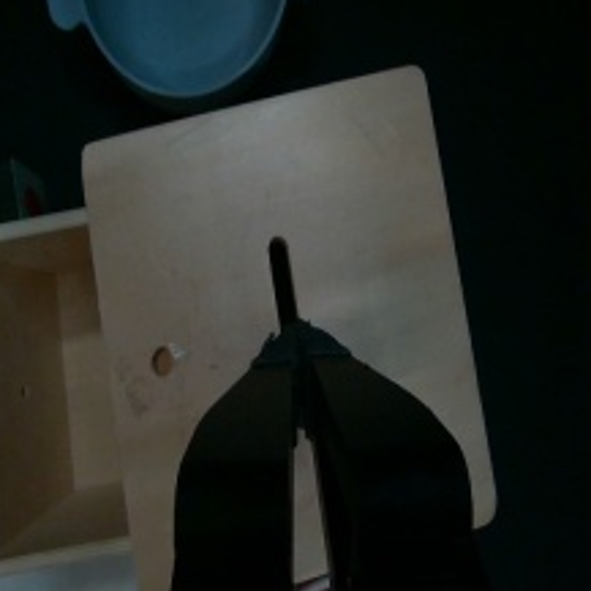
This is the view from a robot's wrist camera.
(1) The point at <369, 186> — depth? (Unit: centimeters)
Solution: roughly 18.2 cm
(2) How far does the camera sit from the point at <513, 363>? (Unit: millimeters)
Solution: roughly 296 mm
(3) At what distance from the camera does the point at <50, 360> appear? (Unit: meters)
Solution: roughly 0.249 m
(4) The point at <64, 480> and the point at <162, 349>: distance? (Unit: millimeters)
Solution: roughly 132 mm
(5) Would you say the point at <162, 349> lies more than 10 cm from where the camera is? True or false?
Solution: true
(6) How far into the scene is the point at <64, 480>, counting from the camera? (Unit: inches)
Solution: roughly 9.8 in
